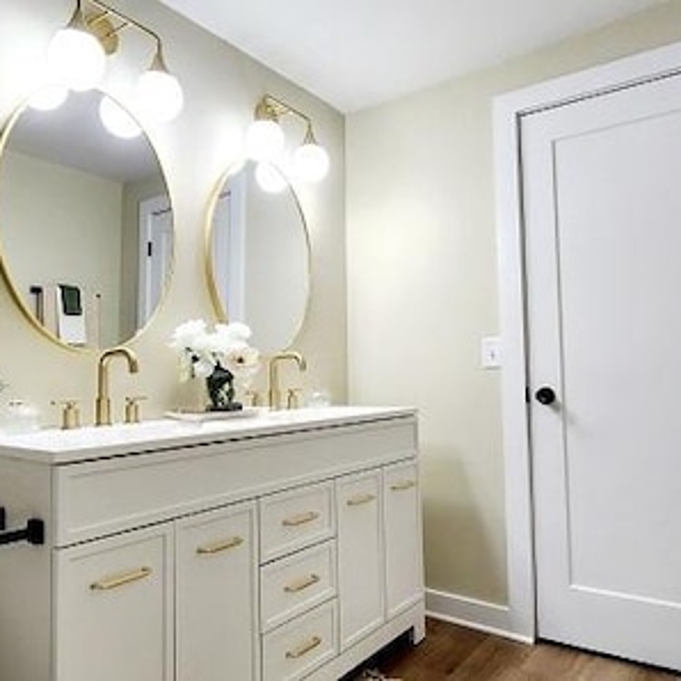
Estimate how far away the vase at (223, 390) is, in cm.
202.5
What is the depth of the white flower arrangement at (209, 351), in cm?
201.0
